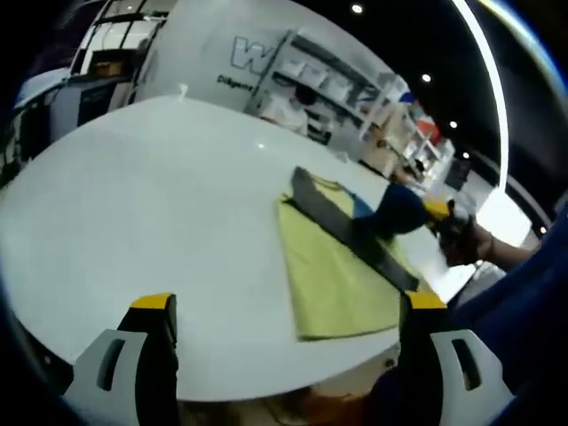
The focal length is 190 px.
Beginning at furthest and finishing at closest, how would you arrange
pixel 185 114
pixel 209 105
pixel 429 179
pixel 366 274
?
pixel 429 179 > pixel 209 105 > pixel 185 114 > pixel 366 274

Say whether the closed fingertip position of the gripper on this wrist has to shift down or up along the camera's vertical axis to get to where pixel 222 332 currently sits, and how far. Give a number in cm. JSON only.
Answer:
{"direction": "down", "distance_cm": 4.5}

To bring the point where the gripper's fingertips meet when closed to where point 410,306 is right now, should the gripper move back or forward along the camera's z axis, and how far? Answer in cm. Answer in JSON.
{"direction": "back", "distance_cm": 4.2}

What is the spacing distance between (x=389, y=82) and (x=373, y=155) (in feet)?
6.037

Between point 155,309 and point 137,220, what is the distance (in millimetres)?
139

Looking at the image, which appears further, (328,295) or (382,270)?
(382,270)

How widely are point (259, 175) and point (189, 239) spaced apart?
0.776 ft

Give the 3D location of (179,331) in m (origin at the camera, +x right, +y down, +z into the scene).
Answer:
(-0.083, 0.090, 0.106)

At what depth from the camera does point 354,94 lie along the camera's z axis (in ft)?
8.599

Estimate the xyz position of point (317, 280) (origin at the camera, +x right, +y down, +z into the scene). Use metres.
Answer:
(0.035, 0.081, 0.218)

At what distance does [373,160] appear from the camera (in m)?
1.486

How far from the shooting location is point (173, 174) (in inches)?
10.01

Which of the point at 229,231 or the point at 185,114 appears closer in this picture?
the point at 229,231

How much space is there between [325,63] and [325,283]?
3.103 m

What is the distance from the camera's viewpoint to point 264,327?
14.4 centimetres

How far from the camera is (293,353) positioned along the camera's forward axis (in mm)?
132

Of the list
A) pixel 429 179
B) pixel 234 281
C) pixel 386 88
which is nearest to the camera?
pixel 234 281

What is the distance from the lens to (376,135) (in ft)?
4.678

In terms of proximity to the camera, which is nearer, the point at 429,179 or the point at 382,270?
the point at 382,270

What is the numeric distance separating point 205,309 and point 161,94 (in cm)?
284.6

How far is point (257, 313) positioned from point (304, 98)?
1878mm

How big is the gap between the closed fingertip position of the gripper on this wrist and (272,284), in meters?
0.070

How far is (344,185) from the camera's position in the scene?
0.638 meters

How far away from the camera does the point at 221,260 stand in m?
0.182

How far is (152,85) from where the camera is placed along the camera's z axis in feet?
5.164

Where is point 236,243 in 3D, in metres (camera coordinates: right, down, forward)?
(-0.060, 0.035, 0.212)

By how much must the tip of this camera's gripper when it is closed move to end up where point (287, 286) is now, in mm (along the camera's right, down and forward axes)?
(2, 28, 71)
